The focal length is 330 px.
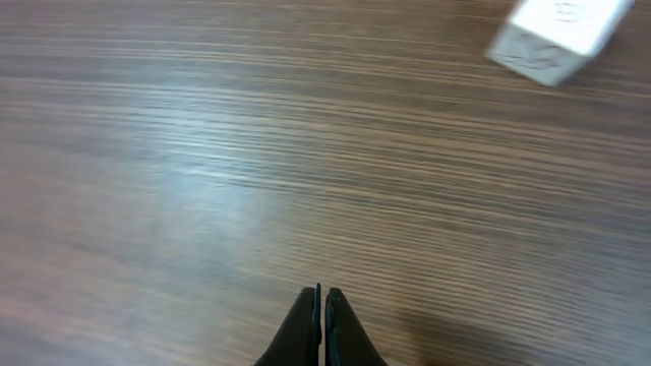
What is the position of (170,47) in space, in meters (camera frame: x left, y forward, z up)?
(0.086, 0.185, 0.076)

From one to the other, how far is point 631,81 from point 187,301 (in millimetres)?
232

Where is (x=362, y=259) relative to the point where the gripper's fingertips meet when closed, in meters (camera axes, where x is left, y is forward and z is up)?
(-0.019, 0.060, -0.002)

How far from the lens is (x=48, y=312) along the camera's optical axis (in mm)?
176

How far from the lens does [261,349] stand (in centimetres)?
15.7

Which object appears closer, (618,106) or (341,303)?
(341,303)

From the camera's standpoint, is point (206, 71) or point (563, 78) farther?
point (206, 71)

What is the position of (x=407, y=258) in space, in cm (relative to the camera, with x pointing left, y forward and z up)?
(-3.9, 15.1, -3.5)

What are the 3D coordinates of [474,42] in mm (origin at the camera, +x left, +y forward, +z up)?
(-74, 159, 68)

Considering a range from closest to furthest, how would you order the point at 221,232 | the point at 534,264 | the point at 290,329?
1. the point at 290,329
2. the point at 534,264
3. the point at 221,232

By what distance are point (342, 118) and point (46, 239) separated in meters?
0.177

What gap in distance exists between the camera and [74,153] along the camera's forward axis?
186mm

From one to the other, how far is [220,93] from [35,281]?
0.146 meters

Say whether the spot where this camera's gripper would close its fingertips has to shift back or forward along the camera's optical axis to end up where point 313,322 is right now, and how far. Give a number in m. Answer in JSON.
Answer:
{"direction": "back", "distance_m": 0.022}

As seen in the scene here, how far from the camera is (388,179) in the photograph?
0.157 m

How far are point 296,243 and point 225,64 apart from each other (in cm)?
10.3

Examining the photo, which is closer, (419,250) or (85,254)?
(419,250)

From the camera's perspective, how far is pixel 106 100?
187 mm

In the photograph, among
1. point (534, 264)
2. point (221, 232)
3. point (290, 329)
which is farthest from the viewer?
point (221, 232)

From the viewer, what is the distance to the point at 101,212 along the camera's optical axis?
7.03 inches

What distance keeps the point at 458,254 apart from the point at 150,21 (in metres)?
0.208

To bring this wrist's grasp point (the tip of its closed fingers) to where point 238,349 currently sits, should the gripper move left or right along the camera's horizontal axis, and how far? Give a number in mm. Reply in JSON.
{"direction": "left", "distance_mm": 40}

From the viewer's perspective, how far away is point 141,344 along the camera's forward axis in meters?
0.166

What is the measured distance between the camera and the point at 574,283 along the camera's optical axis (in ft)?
0.459

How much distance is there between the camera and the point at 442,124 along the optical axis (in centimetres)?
15.6

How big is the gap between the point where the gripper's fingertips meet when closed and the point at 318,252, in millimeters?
63
